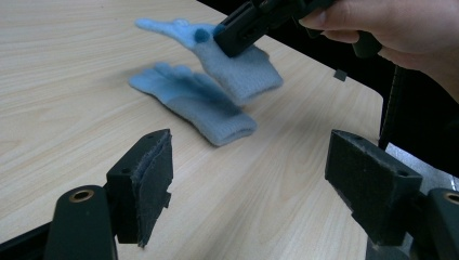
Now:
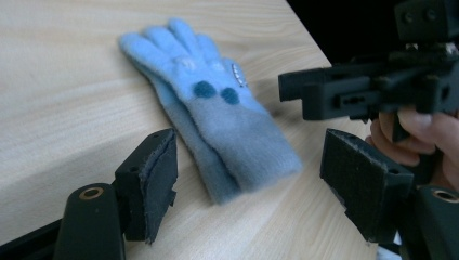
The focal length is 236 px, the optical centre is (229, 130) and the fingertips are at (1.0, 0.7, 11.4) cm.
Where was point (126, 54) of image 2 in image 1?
[134, 87]
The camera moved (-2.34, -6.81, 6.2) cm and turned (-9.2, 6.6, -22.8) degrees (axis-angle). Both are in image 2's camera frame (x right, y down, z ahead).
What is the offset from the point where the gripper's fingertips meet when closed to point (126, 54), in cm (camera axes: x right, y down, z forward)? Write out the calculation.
In image 1: (134, 87)
Lens distortion: small
Corrected for the turn = (134, 87) rotated by (9.2, -6.6, 22.8) degrees = (130, 0)
Disparity in y = 0 − 54 = -54 px
Pixels from centre = 0 − 130 = -130 px
Depth = (focal length × move down − pixels from centre × move ahead) / disparity = (236 × (-6.81) − (-130) × 6.2) / (-54) = (-1607.16 − (-806)) / (-54) = -801.16 / (-54) = 14.8 cm
Right of the camera = (x − centre x) × depth / focal length = (126 − 229) × 14.8 / 236 = -6.5 cm
Down from the camera = (y − centre y) × depth / focal length = (54 − 130) × 14.8 / 236 = -4.8 cm
Offset = (right, down, depth) − fingertips = (-6.5, -4.8, 14.8) − (1.0, 0.7, 11.4) = (-7.5, -5.5, 3.4) cm
Between the fingers? no
